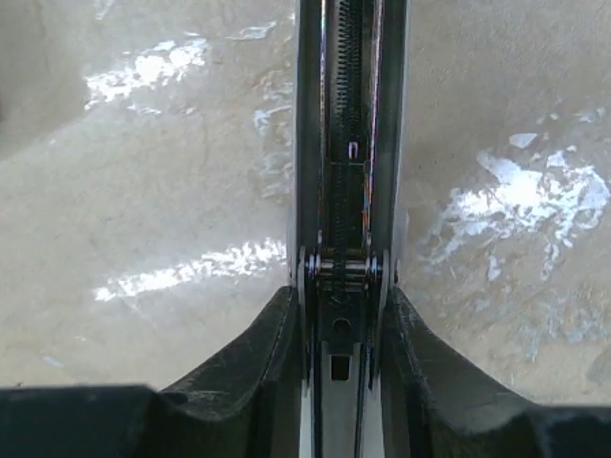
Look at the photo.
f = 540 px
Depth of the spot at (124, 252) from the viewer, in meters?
0.206 meters or so.
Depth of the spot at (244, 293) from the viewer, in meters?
0.205 meters or so.
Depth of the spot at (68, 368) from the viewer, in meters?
0.232 meters or so.
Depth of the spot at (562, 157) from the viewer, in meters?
0.167 meters or so.
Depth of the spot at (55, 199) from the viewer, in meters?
0.203 meters or so.
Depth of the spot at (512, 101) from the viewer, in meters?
0.163 meters or so.
